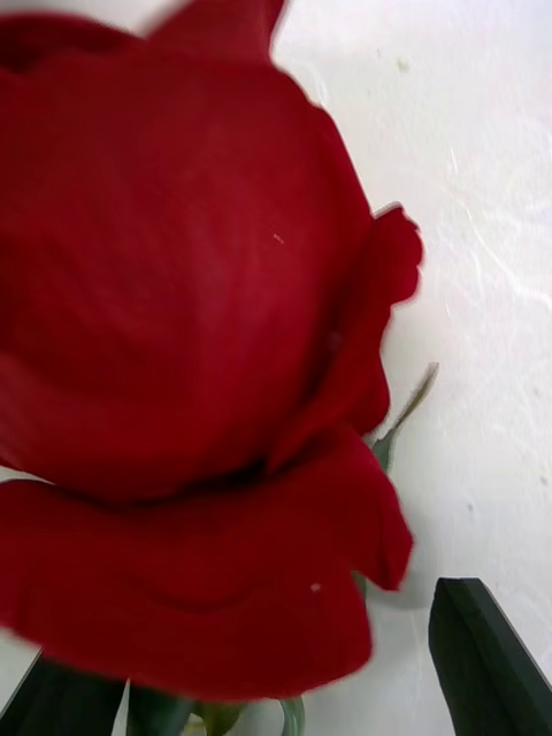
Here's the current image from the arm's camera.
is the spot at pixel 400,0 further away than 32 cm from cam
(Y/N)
N
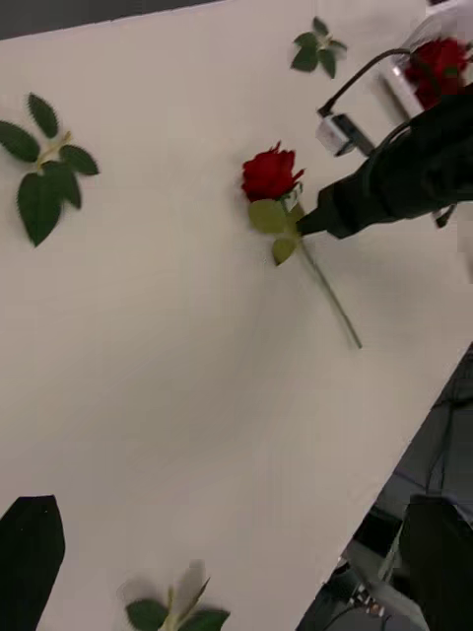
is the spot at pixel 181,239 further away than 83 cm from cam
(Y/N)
N
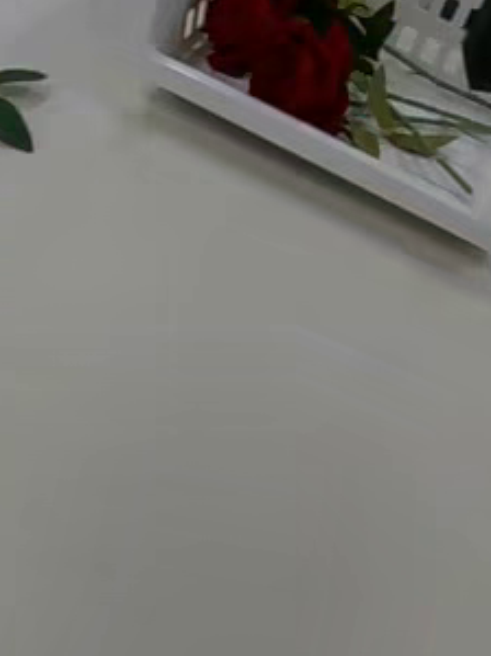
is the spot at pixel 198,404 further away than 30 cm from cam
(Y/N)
Y
